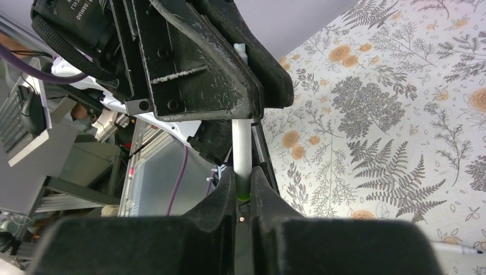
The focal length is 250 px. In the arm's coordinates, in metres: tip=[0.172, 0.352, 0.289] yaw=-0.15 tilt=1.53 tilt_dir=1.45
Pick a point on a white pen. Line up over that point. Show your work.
White pen: pixel (441, 246)
Going straight down, the gripper lands at: (378, 254)
Offset right in the picture ~ 0.081 m
Offset up in the picture ~ -0.069 m (as if seen from straight overhead; perspective puts the point's pixel above the landing spot)
Picture right, in the arm's axes = (cos(yaw), sin(yaw)) = (cos(-0.15), sin(-0.15)) = (0.989, -0.149)
Picture up, in the arm's axes = (-sin(yaw), cos(yaw)) = (0.149, 0.989)
Move = offset right * picture right + offset up * picture up = 0.081 * (0.989, -0.149) + (-0.069) * (0.149, 0.989) = (0.070, -0.080) m
Goal = tip + move = (0.172, 0.352) + (0.070, -0.080) = (0.242, 0.272) m
Distance to move = sqrt(0.070**2 + (-0.080)**2) = 0.106 m
Lined up before moving (within 0.02 m)? 0.106 >= 0.02, so no
